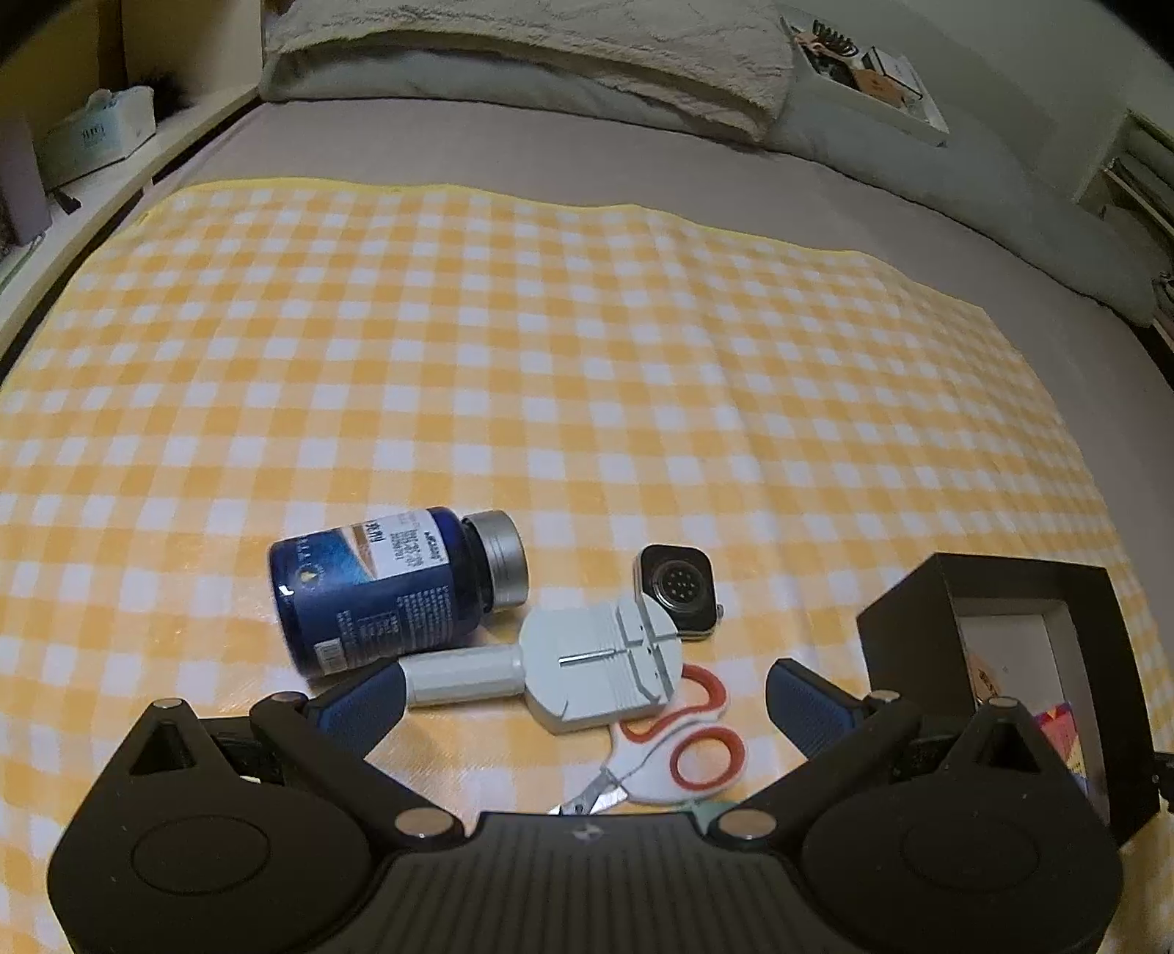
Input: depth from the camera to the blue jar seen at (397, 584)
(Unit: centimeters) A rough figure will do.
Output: Around 18 centimeters
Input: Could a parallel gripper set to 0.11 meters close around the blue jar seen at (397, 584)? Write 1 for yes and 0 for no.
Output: 1
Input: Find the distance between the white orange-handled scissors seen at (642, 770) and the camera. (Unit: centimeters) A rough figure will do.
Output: Around 20 centimeters
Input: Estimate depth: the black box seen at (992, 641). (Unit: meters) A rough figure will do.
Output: Around 0.28 meters
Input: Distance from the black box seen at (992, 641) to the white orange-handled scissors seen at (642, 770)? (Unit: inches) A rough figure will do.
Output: Around 10 inches
